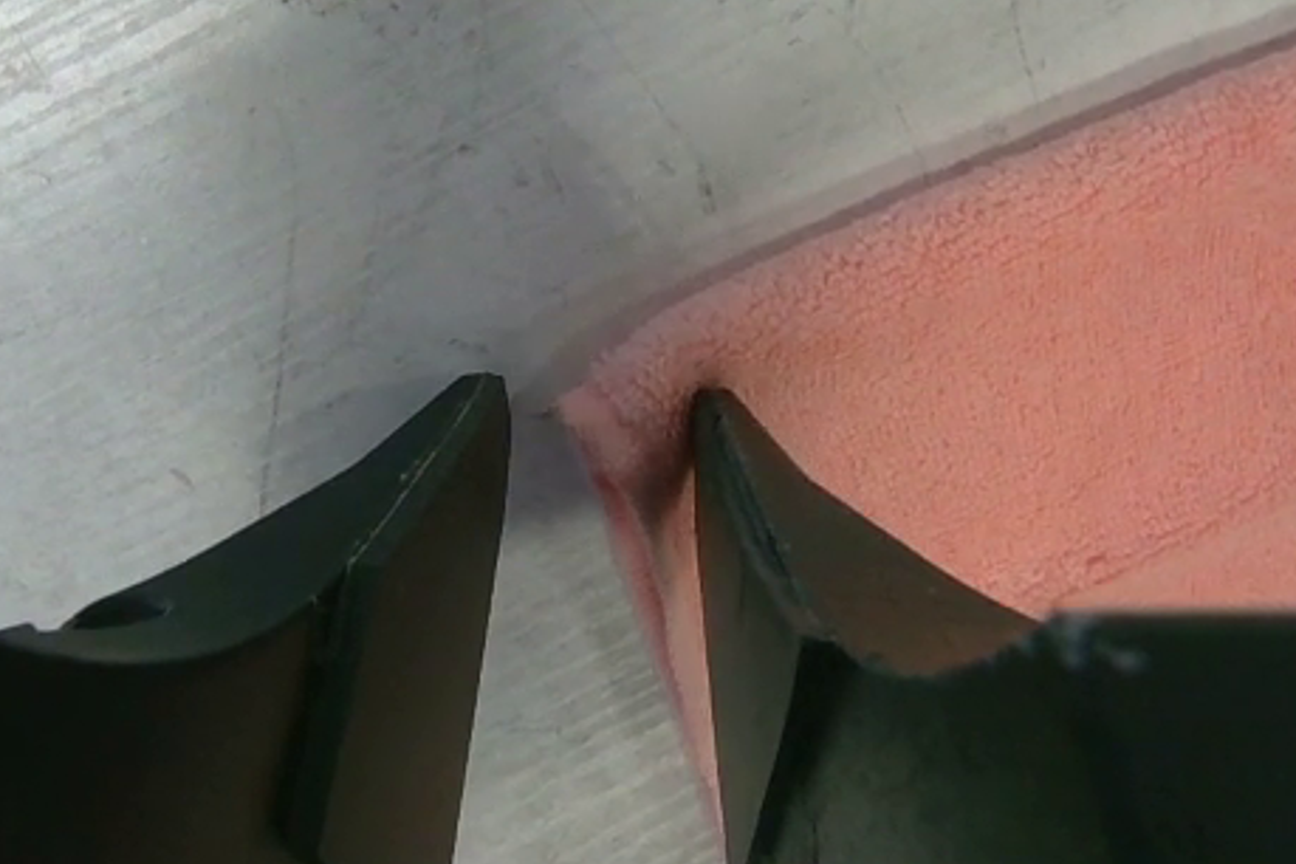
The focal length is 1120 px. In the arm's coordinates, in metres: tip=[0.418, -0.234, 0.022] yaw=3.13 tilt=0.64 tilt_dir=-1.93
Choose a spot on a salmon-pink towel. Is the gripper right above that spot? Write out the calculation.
Salmon-pink towel: at (1198, 351)
Where the gripper would land: (585, 389)
Offset right in the image ≈ 0.101 m
Offset up in the image ≈ -0.003 m
Image right, in the arm's axes = (cos(yaw), sin(yaw)) = (cos(3.13), sin(3.13)) = (-1.000, 0.012)
Image up, in the arm's axes = (-sin(yaw), cos(yaw)) = (-0.012, -1.000)
Move = offset right * image right + offset up * image up = 0.101 * (-1.000, 0.012) + (-0.003) * (-0.012, -1.000) = (-0.101, 0.004) m
Target = tip + move = (0.418, -0.234) + (-0.101, 0.004) = (0.317, -0.230) m
Distance to move = sqrt((-0.101)^2 + 0.004^2) = 0.101 m
Lined up (within 0.02 m)? 0.101 >= 0.02, so no
